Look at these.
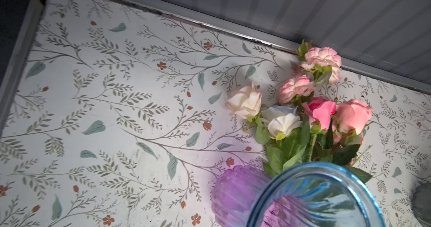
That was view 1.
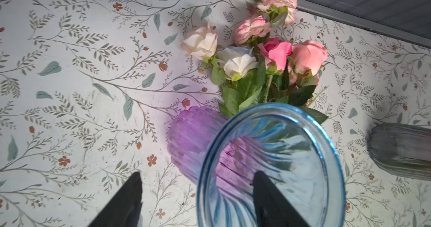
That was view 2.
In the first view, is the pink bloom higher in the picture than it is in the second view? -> no
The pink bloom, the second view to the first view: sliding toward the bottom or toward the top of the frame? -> toward the bottom
